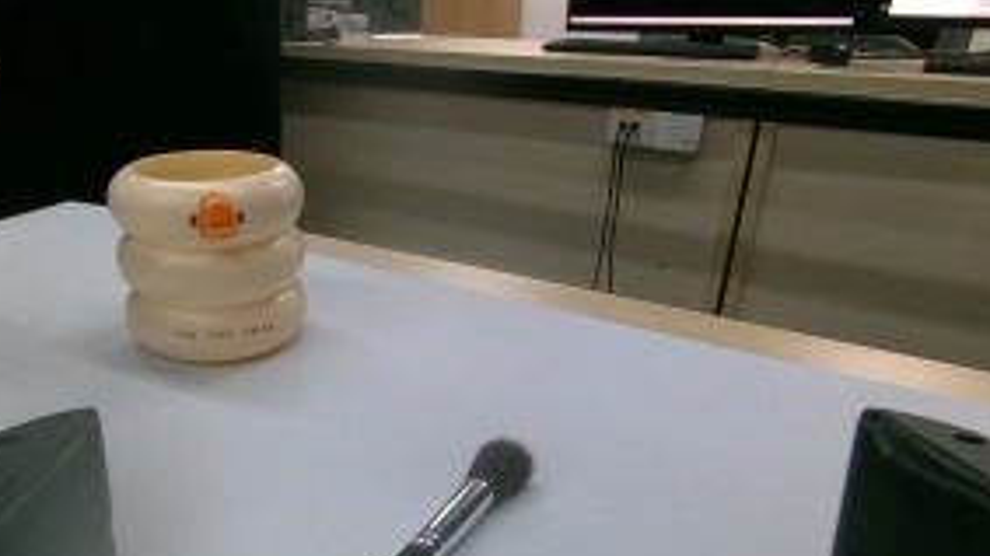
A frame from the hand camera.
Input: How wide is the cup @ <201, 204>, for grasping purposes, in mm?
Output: 97 mm
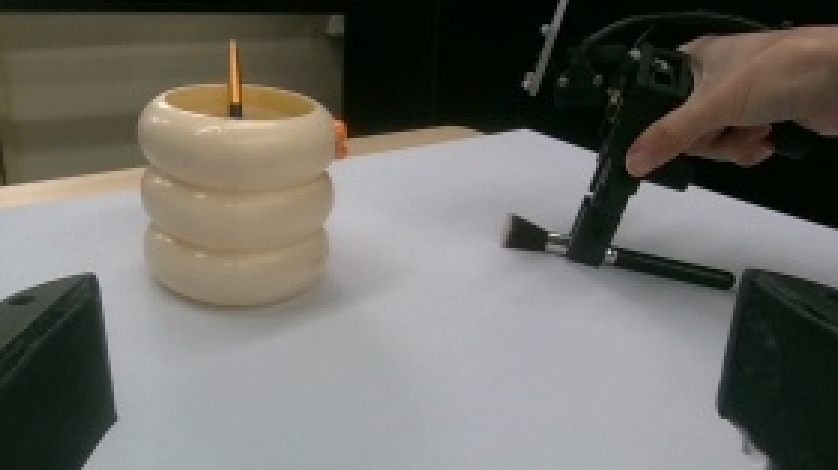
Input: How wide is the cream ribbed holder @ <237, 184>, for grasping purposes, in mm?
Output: 98 mm
